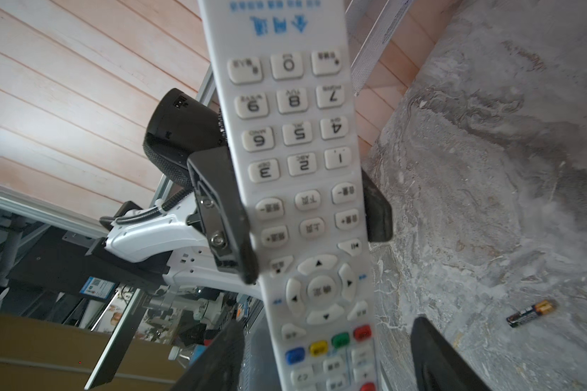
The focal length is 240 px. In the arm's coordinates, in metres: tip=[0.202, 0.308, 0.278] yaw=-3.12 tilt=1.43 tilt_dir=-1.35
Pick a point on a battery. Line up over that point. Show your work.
Battery: pixel (541, 308)
Where the gripper would land: (321, 332)
Gap right in the picture ≈ 0.021 m
Gap up in the picture ≈ 0.071 m
Picture right, in the arm's axes = (cos(yaw), sin(yaw)) = (cos(-3.12), sin(-3.12)) = (-1.000, -0.022)
Picture up, in the arm's axes = (-sin(yaw), cos(yaw)) = (0.022, -1.000)
Move = gap right × picture right + gap up × picture up = 0.021 × (-1.000, -0.022) + 0.071 × (0.022, -1.000) = (-0.019, -0.071) m
Goal = tip + move = (0.202, 0.308) + (-0.019, -0.071) = (0.183, 0.237) m
Length of the move = √((-0.019)² + (-0.071)²) = 0.073 m
Lined up already (within 0.02 m)? 0.073 ≥ 0.02, so no
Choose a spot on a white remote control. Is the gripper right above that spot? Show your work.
White remote control: pixel (274, 33)
Where the gripper would land: (321, 332)
Gap right in the picture ≈ 0.062 m (as if seen from straight overhead; perspective puts the point's pixel left of the landing spot)
Gap up in the picture ≈ 0.049 m
Picture right, in the arm's axes = (cos(yaw), sin(yaw)) = (cos(-3.12), sin(-3.12)) = (-1.000, -0.022)
Picture up, in the arm's axes = (-sin(yaw), cos(yaw)) = (0.022, -1.000)
Move = gap right × picture right + gap up × picture up = 0.062 × (-1.000, -0.022) + 0.049 × (0.022, -1.000) = (-0.061, -0.050) m
Goal = tip + move = (0.202, 0.308) + (-0.061, -0.050) = (0.141, 0.258) m
Length of the move = √((-0.061)² + (-0.050)²) = 0.079 m
Lined up (within 0.02 m)? 0.079 ≥ 0.02, so no
